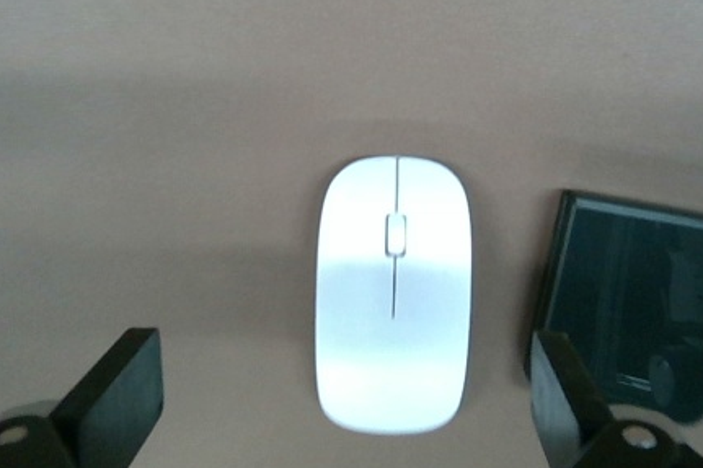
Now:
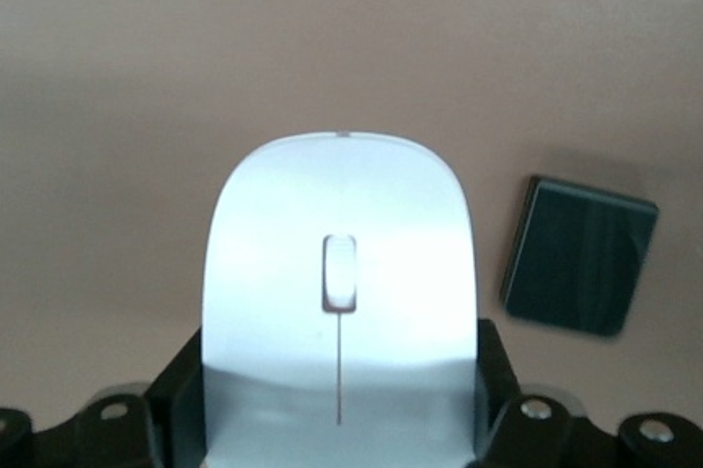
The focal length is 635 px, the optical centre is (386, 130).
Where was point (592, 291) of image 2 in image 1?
[659, 350]
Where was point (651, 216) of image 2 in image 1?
out of view
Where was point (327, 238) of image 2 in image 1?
moved
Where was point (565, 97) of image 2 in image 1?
[608, 73]
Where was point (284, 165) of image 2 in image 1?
moved
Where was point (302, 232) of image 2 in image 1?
moved
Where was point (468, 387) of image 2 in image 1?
moved
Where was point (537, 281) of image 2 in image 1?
[578, 339]
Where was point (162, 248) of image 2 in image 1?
[49, 309]
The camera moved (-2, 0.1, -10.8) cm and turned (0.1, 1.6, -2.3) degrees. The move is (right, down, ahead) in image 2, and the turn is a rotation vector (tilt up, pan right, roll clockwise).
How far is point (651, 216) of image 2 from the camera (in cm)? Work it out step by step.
In image 1: out of view, so can't triangulate
Estimated depth ≈ 35.3 cm
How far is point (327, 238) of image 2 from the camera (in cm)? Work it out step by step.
In image 1: it moved, so can't triangulate
Estimated depth ≈ 12.8 cm
